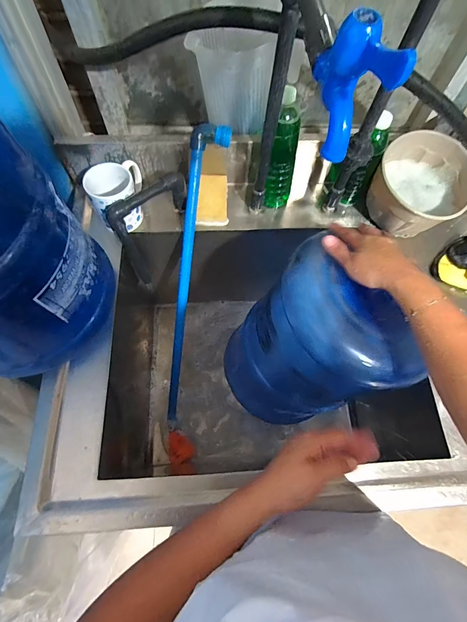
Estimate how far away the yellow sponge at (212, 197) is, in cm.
63.7
